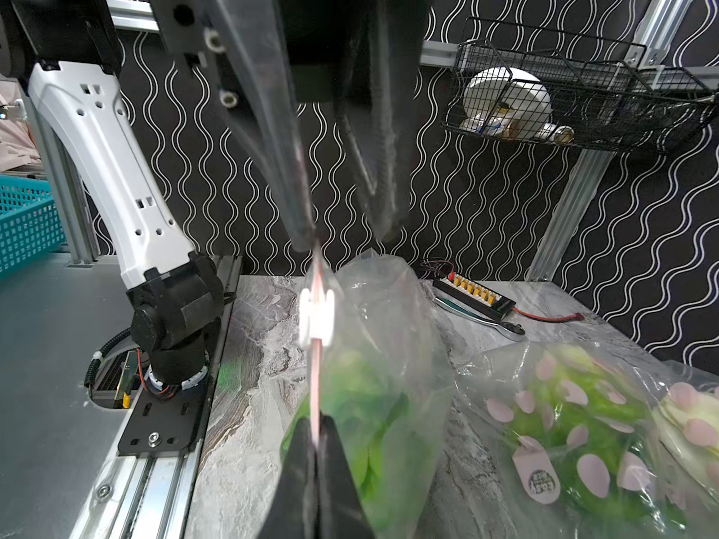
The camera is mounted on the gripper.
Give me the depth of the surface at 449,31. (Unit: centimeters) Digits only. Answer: 52.5
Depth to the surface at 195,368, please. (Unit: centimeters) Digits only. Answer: 33.9
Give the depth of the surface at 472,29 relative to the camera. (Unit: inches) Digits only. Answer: 21.0
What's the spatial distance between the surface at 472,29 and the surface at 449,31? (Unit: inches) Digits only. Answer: 1.6
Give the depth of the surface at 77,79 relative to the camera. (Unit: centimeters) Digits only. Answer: 23.3
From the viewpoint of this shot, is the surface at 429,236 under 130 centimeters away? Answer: yes
